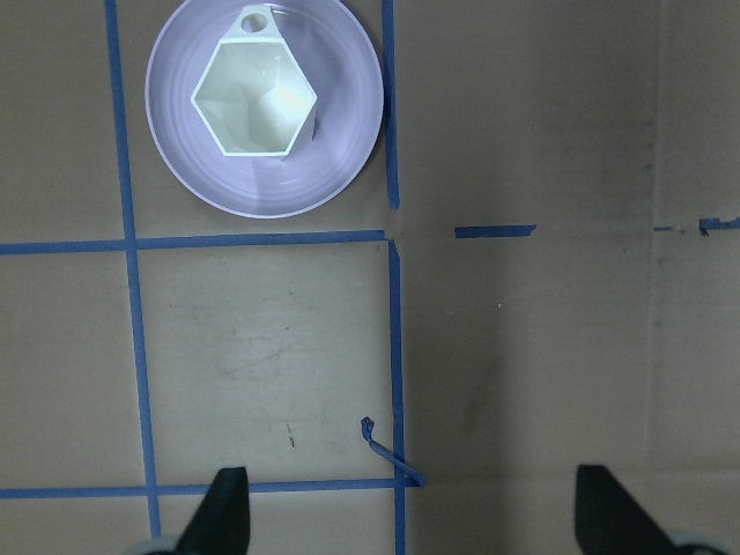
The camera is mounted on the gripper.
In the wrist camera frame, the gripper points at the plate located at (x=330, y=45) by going up.
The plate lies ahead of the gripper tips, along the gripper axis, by 32.4cm.
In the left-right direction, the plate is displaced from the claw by 5.0cm left.
